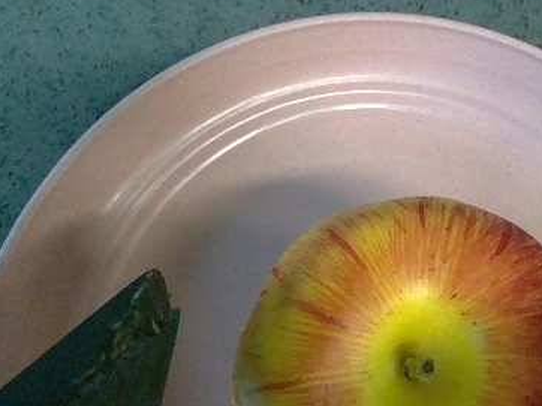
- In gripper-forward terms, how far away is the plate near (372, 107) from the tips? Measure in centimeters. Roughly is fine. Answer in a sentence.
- Ignoring sideways offset, the plate near (372, 107) is ahead of the fingertips along the gripper's pointing direction by 10 centimeters.
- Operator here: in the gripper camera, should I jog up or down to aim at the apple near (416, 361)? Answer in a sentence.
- In my own camera frame, to point at the apple near (416, 361) I have to go down.
